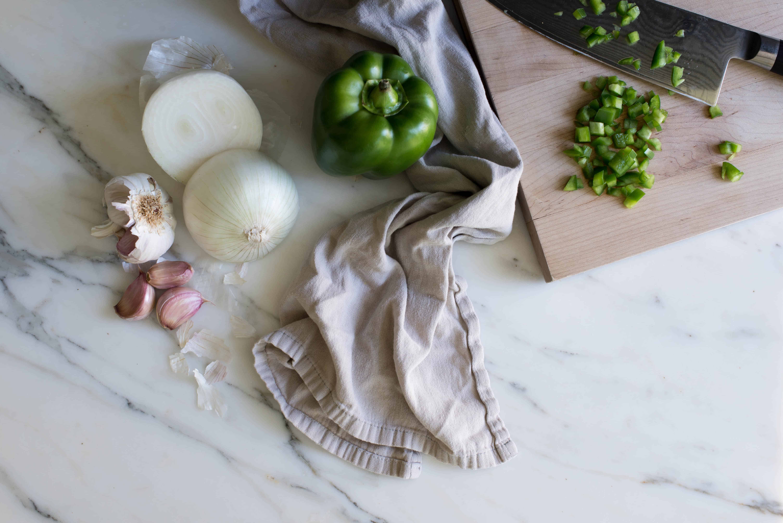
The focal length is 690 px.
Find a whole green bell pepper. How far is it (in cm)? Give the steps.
Location: (372, 117)
Opposite edges: (322, 168), (414, 74)
Size in pixels = sqrt((414 - 322)**2 + (168 - 74)**2) = 132 px
Physical size ~ 9.5 cm
Depth = focal length * physical size / size in pixels = 690 * 9.5 / 132 = 49.7 cm
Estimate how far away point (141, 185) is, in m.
0.517
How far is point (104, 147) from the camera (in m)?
0.561
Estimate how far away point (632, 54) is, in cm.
54.4
